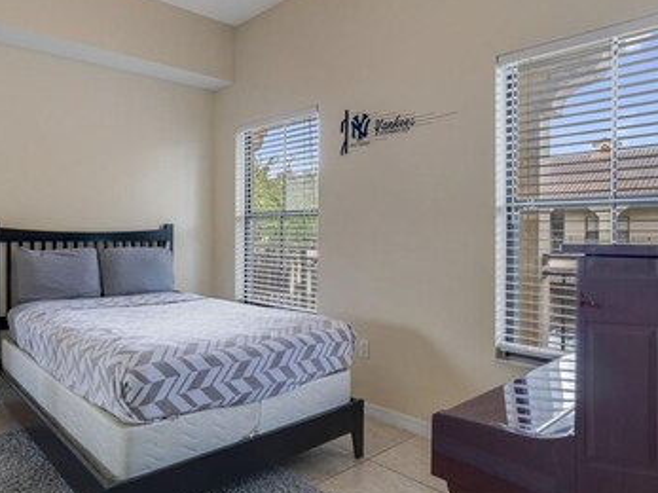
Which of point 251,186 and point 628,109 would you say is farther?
point 251,186

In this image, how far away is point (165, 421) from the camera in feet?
5.93

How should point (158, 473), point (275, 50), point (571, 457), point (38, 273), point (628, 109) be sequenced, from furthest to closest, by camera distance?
point (275, 50), point (38, 273), point (628, 109), point (158, 473), point (571, 457)

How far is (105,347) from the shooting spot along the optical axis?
6.16 ft

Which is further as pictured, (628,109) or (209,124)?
(209,124)

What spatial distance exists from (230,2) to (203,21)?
1.14 ft

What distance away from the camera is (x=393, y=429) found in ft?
10.1

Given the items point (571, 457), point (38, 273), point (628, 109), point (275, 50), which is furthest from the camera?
point (275, 50)

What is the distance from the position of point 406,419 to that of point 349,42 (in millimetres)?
2464

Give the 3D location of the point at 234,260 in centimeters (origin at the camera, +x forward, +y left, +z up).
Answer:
(420, 88, -13)

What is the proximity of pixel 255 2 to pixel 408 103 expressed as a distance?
1.61 m

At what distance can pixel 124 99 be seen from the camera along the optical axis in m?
3.65

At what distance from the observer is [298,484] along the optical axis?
7.53ft

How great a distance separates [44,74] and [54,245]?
1259 millimetres

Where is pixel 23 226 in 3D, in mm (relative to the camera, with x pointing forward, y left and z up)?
(3085, 2199, 142)

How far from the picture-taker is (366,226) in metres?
3.26

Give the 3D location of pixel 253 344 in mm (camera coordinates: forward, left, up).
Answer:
(2164, 364, -444)

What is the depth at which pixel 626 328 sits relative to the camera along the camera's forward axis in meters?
1.00

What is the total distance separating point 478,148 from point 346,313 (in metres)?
1.34

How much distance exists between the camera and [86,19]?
308cm

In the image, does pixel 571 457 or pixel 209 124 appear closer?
pixel 571 457

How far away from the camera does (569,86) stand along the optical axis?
2.58 metres

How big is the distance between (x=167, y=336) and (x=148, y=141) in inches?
91.6
